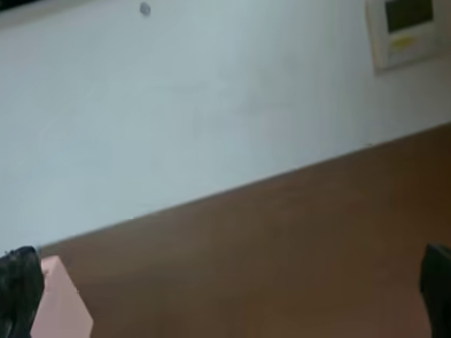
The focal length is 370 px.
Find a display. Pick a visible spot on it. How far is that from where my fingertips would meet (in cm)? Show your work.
Where the fingertips would meet: pixel (220, 266), depth ≈ 9.5 cm
Display: pixel (412, 23), depth ≈ 60.2 cm
Ahead = object depth − fingertip depth = 60.2 − 9.5 = 50.7 cm
Right of the fingertips ≈ 31.1 cm
Down from the fingertips ≈ -20.9 cm
Distance = √(ahead² + right² + down²) = √(50.7² + 31.1² + (-20.9)²) = 63.0 cm
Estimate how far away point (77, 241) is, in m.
0.640
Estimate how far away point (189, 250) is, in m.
0.529
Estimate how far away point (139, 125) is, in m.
0.619
